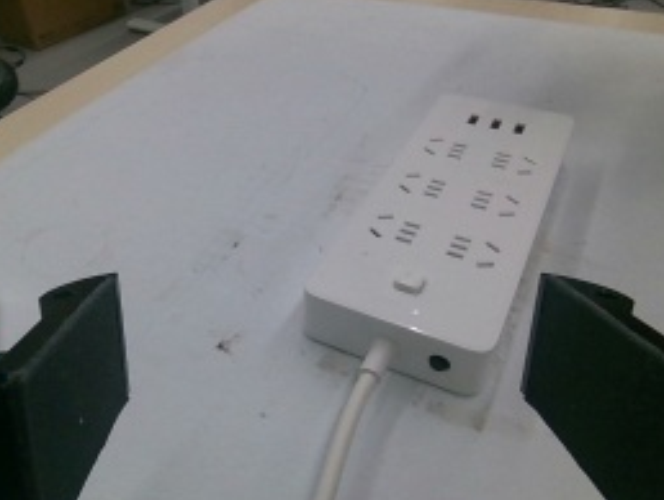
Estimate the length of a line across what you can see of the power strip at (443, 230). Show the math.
Real size ≈ 8.3 cm
Edges: (367, 203), (527, 260)
Apparent size = √((527 - 367)² + (260 - 203)²) = 170 px
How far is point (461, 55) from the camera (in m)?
0.520
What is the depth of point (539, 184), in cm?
29.9
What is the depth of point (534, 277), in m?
0.287
